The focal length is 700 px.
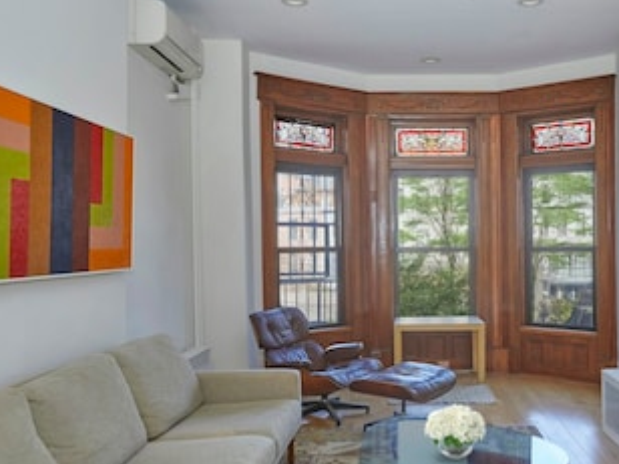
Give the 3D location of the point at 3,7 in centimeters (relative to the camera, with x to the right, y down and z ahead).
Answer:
(-113, -83, 292)

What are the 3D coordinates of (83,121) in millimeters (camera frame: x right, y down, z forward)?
(-986, -480, 3366)

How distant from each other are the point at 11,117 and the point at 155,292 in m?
2.03

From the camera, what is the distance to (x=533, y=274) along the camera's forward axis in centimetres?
672

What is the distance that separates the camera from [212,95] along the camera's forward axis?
5.62 m

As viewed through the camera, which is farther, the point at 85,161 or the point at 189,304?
the point at 189,304

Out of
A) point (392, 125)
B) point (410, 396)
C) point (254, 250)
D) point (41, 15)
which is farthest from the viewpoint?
point (392, 125)

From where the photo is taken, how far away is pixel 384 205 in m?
6.81

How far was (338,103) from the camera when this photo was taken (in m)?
6.69

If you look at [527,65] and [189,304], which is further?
[527,65]

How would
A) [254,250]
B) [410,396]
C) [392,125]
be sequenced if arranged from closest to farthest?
[410,396] < [254,250] < [392,125]

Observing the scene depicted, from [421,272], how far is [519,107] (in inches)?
73.7

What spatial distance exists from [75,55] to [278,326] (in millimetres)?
2450

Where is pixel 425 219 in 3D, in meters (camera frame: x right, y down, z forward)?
(1.18, -0.12, 7.02)

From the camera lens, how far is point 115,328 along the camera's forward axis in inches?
150

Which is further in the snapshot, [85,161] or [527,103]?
[527,103]

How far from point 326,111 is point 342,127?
0.26 m

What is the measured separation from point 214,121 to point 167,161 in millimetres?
692

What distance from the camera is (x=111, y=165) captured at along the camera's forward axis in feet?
12.0

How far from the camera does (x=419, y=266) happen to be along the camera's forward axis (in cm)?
700

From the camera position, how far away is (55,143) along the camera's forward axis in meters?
3.13

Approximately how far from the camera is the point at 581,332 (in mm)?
6197

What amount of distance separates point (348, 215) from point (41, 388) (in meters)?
4.36
